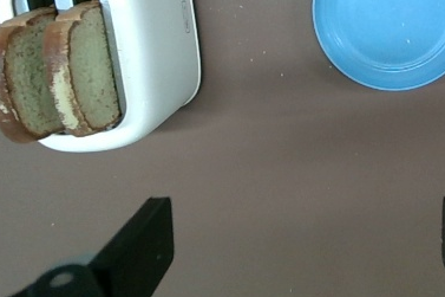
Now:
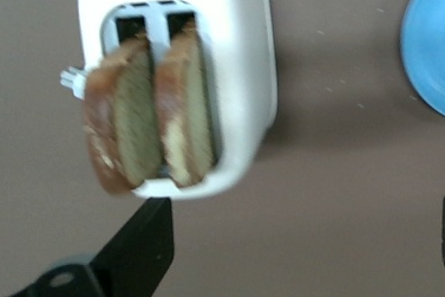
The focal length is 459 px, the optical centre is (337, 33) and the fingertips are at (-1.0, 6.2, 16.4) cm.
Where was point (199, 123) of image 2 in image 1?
[97, 79]
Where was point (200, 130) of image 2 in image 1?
[98, 86]
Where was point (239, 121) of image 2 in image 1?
[140, 79]
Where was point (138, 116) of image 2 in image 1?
[40, 72]
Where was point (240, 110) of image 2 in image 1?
[141, 69]
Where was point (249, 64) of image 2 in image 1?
[151, 28]
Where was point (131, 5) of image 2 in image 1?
out of view
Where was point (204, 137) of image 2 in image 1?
[105, 93]
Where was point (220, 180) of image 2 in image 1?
[123, 132]
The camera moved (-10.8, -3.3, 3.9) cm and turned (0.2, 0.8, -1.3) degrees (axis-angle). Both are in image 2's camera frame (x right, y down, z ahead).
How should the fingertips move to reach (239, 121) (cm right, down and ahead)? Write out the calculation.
Same point in image 1: (140, 79)
Lens distortion: small
Without the rotation = (140, 79) rotated by (-0.2, -0.8, 1.3) degrees = (131, 76)
Disparity in x = 131 − 239 = -108 px
Pixels from centre = 131 − 337 = -206 px
Depth = (focal length × move right − pixels from centre × move ahead) ÷ disparity = (459 × (-10.8) − (-206) × 3.9) ÷ (-108) = (-4957.2 − (-803.4)) ÷ (-108) = -4153.8 ÷ (-108) = 38.5 cm
Right of the camera = (x − centre x) × depth ÷ focal length = (239 − 337) × 38.5 ÷ 459 = -8.2 cm
Down from the camera = (y − centre y) × depth ÷ focal length = (121 − 33) × 38.5 ÷ 459 = 7.4 cm
Offset = (right, down, depth) − fingertips = (-8.2, 7.4, 38.5) − (-1.0, 6.2, 16.4) = (-7.2, 1.2, 22.1) cm
Between the fingers? no
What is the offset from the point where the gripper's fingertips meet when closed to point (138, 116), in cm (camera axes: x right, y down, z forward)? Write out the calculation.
Same point in image 1: (40, 72)
Lens distortion: small
Without the rotation = (40, 72) rotated by (-0.2, -0.8, 1.3) degrees = (30, 67)
Disparity in x = 30 − 138 = -108 px
Pixels from centre = 30 − 337 = -307 px
Depth = (focal length × move right − pixels from centre × move ahead) ÷ disparity = (459 × (-10.8) − (-307) × 3.9) ÷ (-108) = (-4957.2 − (-1197.3)) ÷ (-108) = -3759.9 ÷ (-108) = 34.8 cm
Right of the camera = (x − centre x) × depth ÷ focal length = (138 − 337) × 34.8 ÷ 459 = -15.1 cm
Down from the camera = (y − centre y) × depth ÷ focal length = (116 − 33) × 34.8 ÷ 459 = 6.3 cm
Offset = (right, down, depth) − fingertips = (-15.1, 6.3, 34.8) − (-1.0, 6.2, 16.4) = (-14.1, 0.1, 18.4) cm
Between the fingers? no
